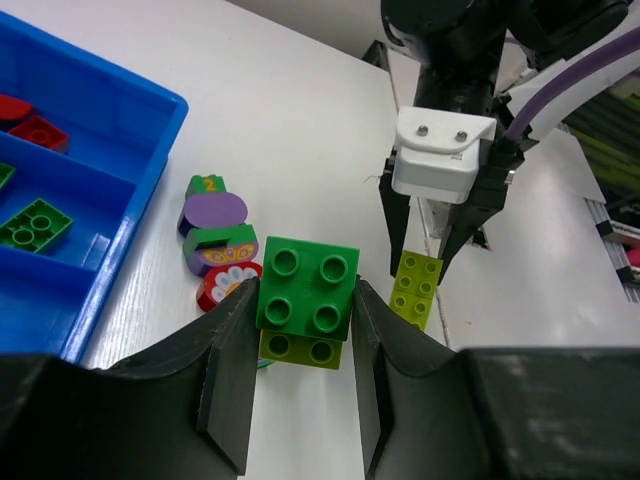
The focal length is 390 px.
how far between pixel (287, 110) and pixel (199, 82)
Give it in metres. 0.119 metres
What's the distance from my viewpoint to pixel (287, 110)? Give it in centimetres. 53.6 centimetres
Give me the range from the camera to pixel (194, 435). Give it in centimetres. 6.9 centimetres
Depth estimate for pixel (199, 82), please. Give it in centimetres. 48.2 centimetres
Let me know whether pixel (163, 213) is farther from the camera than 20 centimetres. yes
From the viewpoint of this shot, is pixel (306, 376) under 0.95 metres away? yes
